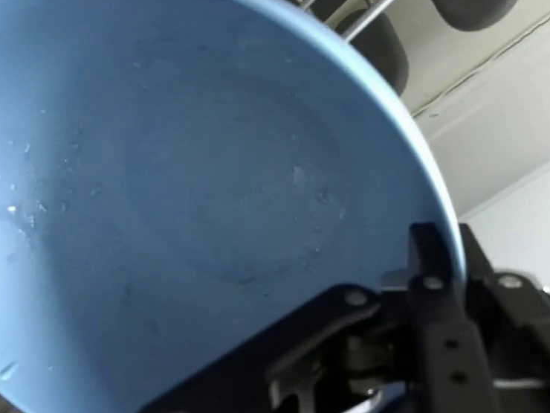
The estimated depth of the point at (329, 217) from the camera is 20.3 cm.
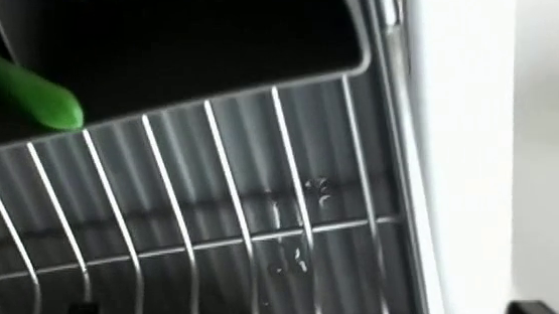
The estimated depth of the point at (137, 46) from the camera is 25.5 cm.
